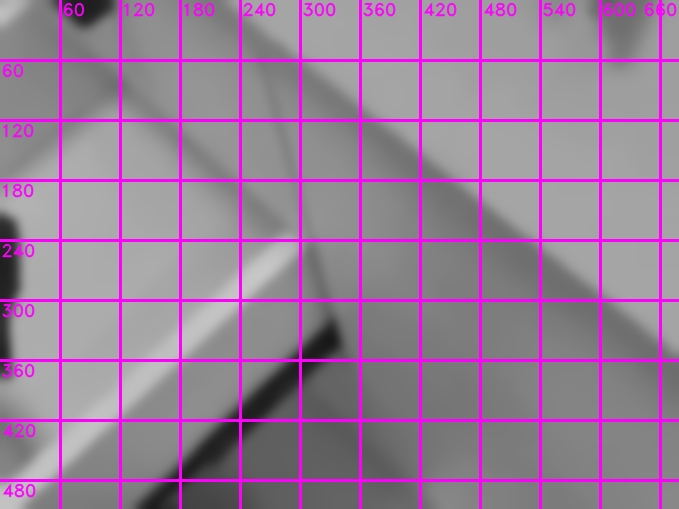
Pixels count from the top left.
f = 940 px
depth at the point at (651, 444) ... 37.1 cm
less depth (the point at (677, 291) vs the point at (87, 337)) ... The point at (677, 291)
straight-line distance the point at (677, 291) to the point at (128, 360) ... 51.3 cm
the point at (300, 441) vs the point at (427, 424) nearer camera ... The point at (427, 424)
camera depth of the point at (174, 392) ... 61.1 cm
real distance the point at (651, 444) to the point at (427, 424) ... 31.7 cm
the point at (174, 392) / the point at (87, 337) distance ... 16.3 cm
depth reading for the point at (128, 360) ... 72.8 cm
